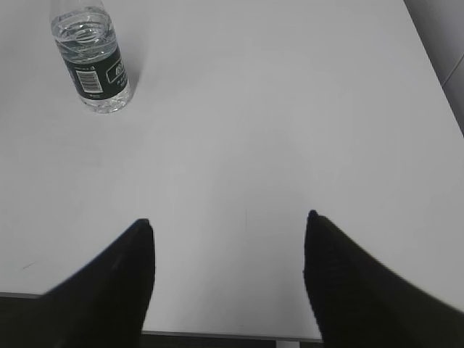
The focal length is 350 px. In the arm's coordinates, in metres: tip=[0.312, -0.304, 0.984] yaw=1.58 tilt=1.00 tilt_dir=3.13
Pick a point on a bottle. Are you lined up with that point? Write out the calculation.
Bottle: at (93, 58)
Spot straight below the gripper: (216, 329)
Error right in the image ~ -0.131 m
Error up in the image ~ 0.248 m
Image right, in the arm's axes = (cos(yaw), sin(yaw)) = (cos(1.58), sin(1.58)) = (-0.009, 1.000)
Image up, in the arm's axes = (-sin(yaw), cos(yaw)) = (-1.000, -0.009)
Move = error right * image right + error up * image up = -0.131 * (-0.009, 1.000) + 0.248 * (-1.000, -0.009) = (-0.247, -0.133) m
Goal = tip + move = (0.312, -0.304) + (-0.247, -0.133) = (0.065, -0.437) m
Distance to move = sqrt((-0.247)**2 + (-0.133)**2) = 0.281 m
Lined up (within 0.02 m)? 0.281 >= 0.02, so no
